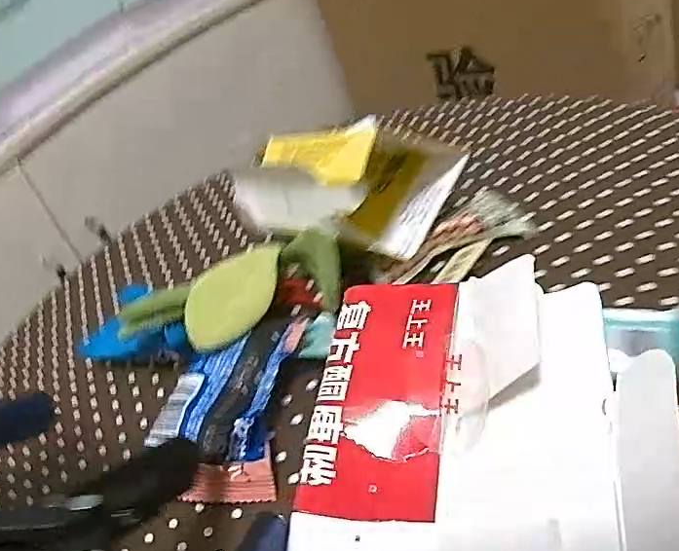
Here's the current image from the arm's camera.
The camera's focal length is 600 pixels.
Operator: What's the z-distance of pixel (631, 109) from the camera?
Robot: 305 millimetres.
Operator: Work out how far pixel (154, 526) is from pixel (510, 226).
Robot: Roughly 185 millimetres.
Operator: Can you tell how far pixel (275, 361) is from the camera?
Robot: The camera is 218 millimetres from pixel (275, 361).
